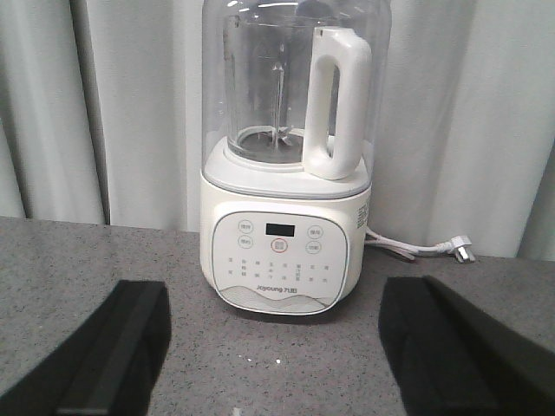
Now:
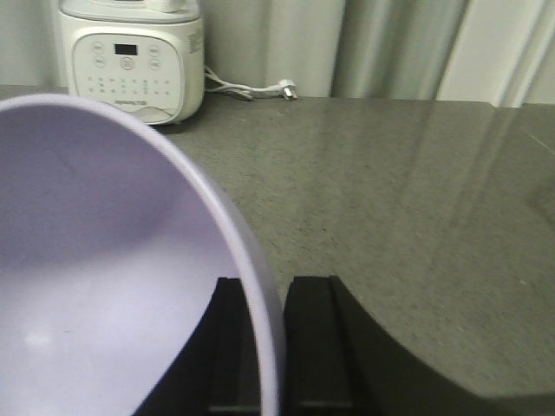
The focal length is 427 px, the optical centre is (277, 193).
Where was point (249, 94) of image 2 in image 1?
[410, 254]
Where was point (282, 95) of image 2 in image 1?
[453, 255]
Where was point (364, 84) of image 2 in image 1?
out of view
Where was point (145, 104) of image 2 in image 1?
[295, 292]
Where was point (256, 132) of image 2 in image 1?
hidden
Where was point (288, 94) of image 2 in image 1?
[463, 255]
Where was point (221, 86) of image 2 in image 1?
[373, 240]
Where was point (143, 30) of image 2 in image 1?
[305, 208]
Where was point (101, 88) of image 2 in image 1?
[243, 271]
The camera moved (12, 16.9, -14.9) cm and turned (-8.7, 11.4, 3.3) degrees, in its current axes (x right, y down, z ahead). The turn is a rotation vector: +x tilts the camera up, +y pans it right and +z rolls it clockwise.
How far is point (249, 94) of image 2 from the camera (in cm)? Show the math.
Match in image 1: (410, 254)
Lens distortion: small
Without the rotation = (410, 254) rotated by (8.7, -11.4, -3.3) degrees = (322, 182)
Parallax in y = 182 − 94 = 88 px
Pixels from centre = 182 − 193 = -11 px
Depth = (focal length × move down − pixels from centre × move ahead) / parallax = (427 × 16.9 − (-11) × (-14.9)) / 88 = (7216.3 − 163.9) / 88 = 7052.4 / 88 = 80.1 cm
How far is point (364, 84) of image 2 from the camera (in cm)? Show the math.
Match in image 1: out of view, so can't triangulate
Depth by eye ≈ 86.8 cm
